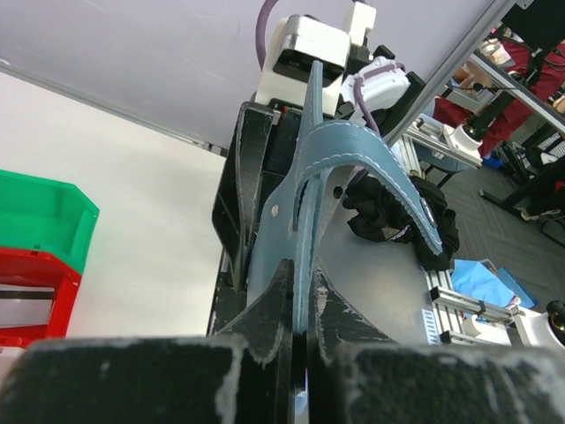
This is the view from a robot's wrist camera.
* **the point at (128, 397) distance from lens:** 3 cm.
* **the point at (486, 231) z-depth:** 295 cm.
* **the point at (239, 258) camera distance:** 25 cm.
* **depth separation the point at (227, 48) to the point at (521, 178):** 311 cm.
* **3D distance between the point at (404, 230) and the point at (486, 231):** 242 cm.
* **the point at (47, 64) distance to camera:** 82 cm.
* **the point at (404, 230) camera range:** 94 cm.
